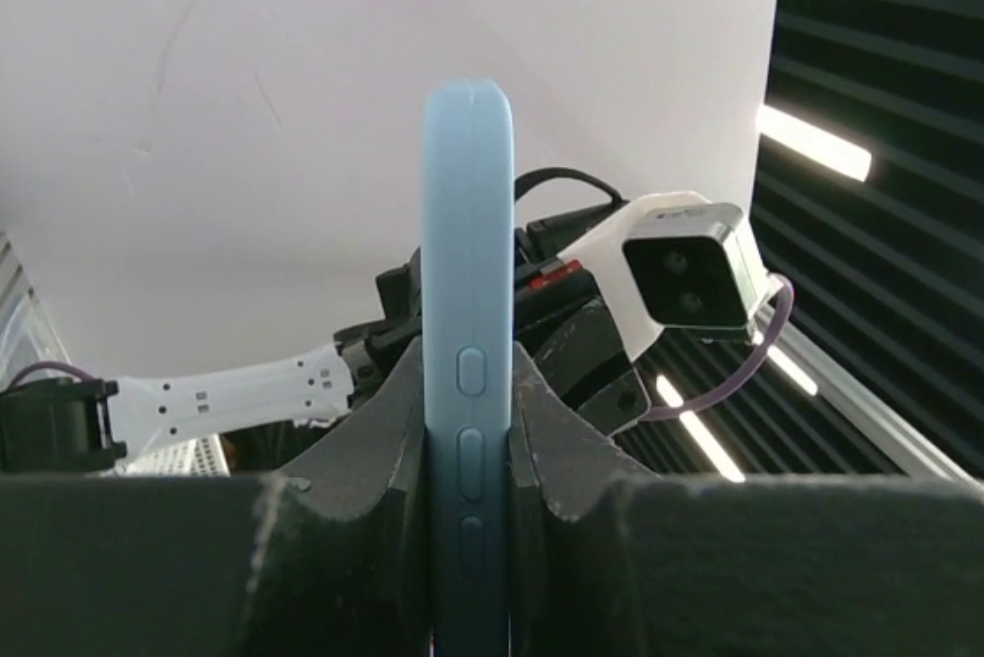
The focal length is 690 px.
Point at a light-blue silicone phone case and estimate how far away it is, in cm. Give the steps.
Location: (467, 145)
Edges: (425, 381), (511, 381)
Span in pixels = 511 − 425 = 86 px
Actual span ≈ 1.1 cm
Distance = focal length × actual span ÷ span in pixels = 690 × 1.1 ÷ 86 = 8.8 cm
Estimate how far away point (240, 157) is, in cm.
75.8
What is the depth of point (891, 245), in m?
2.55
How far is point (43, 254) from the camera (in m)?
0.76
